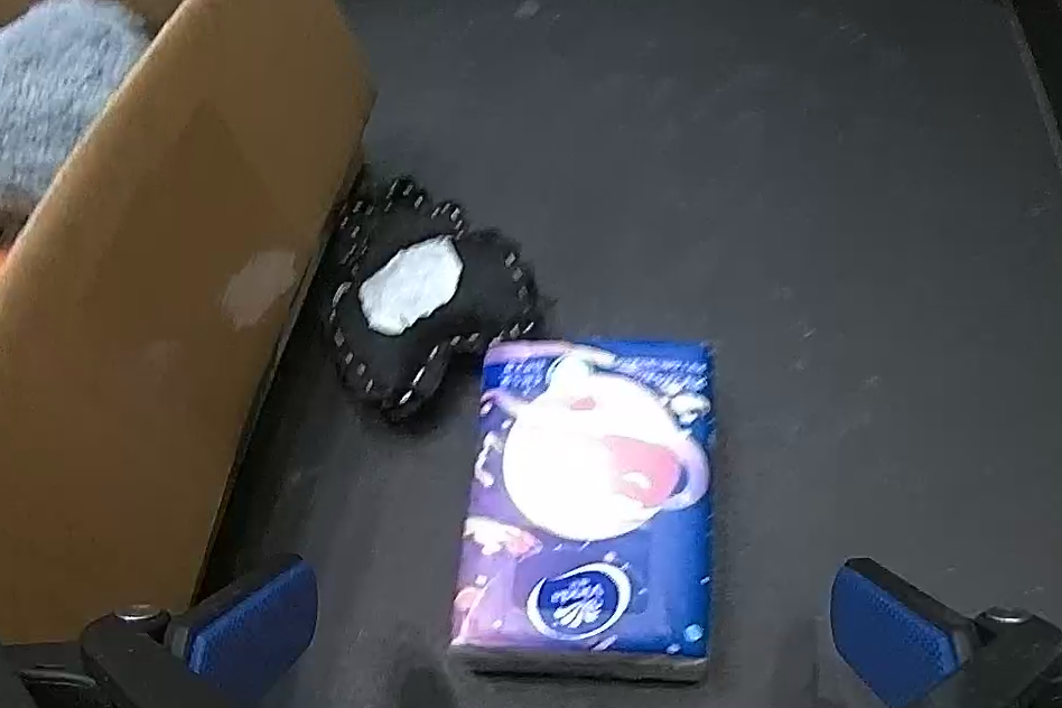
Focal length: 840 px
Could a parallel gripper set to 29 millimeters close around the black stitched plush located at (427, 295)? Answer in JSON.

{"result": false}

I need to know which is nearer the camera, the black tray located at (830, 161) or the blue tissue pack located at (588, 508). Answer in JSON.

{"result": "blue tissue pack"}

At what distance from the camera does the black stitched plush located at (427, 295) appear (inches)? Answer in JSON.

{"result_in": 8}

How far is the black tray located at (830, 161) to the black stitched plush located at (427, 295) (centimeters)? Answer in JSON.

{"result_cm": 13}

